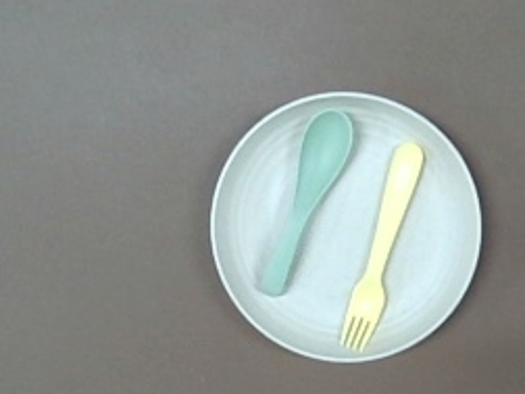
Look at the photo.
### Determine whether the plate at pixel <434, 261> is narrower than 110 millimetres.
No.

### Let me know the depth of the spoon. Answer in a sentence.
That's 586 millimetres.

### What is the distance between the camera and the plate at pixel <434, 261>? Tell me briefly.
614 millimetres.

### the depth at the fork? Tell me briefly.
Around 619 millimetres.

